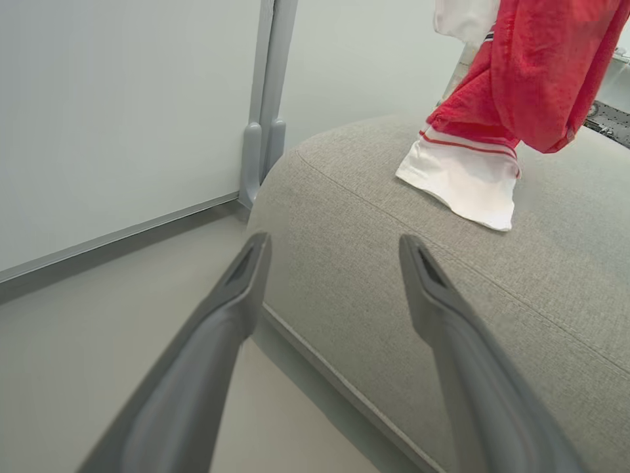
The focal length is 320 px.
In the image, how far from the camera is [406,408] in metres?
0.34

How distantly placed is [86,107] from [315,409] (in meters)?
0.52

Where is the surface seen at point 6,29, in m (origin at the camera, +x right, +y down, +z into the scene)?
(-0.317, -0.213, 0.310)

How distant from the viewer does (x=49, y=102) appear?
1.233 ft

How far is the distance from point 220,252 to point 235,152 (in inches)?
8.21

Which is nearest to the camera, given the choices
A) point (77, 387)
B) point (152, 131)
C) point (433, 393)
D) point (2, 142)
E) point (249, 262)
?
point (249, 262)

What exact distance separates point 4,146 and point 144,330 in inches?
12.02

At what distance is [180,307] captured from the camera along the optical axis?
0.55 metres

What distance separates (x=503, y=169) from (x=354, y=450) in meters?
0.41

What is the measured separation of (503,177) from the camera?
0.32 meters

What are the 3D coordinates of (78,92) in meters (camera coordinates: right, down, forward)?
(-0.297, -0.180, 0.394)

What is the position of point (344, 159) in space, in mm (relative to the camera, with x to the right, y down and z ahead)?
(35, -89, 364)

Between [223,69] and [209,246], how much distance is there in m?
0.34

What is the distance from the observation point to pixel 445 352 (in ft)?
0.24

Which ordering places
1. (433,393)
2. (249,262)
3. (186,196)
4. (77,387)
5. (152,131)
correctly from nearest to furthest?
1. (249,262)
2. (433,393)
3. (77,387)
4. (152,131)
5. (186,196)

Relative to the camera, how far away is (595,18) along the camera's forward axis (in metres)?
0.23

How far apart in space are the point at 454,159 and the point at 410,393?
24.3 cm

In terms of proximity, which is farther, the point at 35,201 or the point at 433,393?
the point at 35,201

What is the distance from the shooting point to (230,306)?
0.08m

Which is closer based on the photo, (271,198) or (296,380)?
(271,198)

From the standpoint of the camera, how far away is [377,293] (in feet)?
1.04

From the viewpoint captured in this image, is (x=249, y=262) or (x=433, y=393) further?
(x=433, y=393)

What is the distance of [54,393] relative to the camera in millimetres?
413
